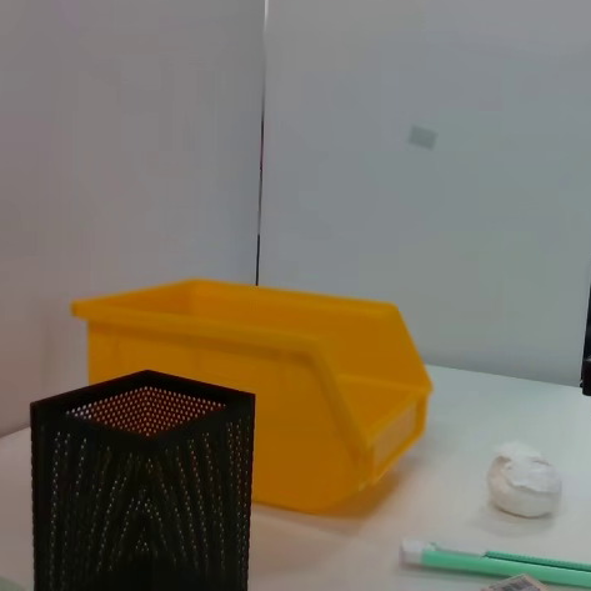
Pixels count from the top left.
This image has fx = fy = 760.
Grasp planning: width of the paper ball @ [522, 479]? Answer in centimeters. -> 5.0 cm
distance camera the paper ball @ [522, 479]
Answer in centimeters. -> 51.5 cm
